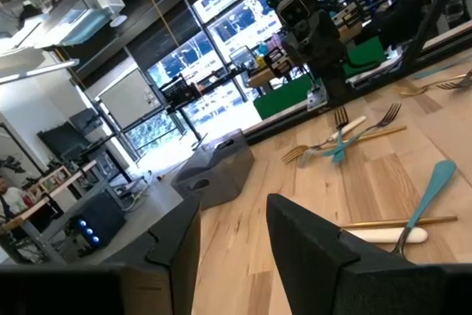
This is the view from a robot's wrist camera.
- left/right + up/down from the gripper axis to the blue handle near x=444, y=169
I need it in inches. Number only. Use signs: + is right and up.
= (+10.4, -2.8)
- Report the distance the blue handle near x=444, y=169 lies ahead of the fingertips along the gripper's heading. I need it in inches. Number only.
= 8.2
